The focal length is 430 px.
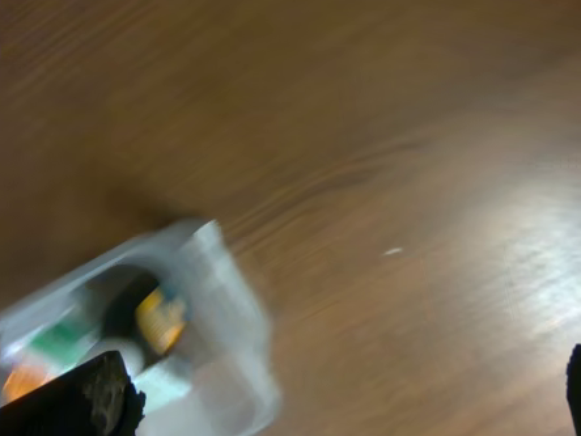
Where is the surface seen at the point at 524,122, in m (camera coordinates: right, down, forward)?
(0.172, -0.071, 0.296)

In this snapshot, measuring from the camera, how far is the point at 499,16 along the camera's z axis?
0.281m

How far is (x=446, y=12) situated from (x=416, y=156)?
10.0 cm

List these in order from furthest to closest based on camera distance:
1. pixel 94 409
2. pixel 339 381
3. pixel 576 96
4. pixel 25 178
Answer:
pixel 339 381 → pixel 25 178 → pixel 576 96 → pixel 94 409

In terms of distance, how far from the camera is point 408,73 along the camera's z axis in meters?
0.293

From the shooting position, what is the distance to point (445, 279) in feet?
1.077

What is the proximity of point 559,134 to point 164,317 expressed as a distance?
1.051 feet

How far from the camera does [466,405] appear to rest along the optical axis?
356 millimetres

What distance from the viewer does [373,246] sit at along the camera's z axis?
324 mm

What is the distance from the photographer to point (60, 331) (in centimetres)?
27.1

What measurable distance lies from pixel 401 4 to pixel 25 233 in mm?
318

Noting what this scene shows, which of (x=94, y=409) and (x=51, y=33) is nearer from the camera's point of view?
(x=94, y=409)

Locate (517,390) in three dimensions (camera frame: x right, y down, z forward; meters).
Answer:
(0.198, 0.151, 0.350)

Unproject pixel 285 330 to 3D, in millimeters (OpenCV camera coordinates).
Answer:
(-3, 91, 345)

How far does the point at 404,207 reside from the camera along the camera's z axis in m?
0.316

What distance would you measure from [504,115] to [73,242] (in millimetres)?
334

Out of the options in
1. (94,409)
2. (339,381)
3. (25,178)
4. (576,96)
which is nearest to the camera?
(94,409)

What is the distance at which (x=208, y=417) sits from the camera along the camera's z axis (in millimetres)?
368

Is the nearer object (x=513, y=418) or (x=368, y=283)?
(x=368, y=283)

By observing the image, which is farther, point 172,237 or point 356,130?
point 172,237

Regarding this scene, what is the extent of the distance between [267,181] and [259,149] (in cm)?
2.3

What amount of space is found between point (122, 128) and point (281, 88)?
116mm

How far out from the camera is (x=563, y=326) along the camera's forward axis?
1.095 ft
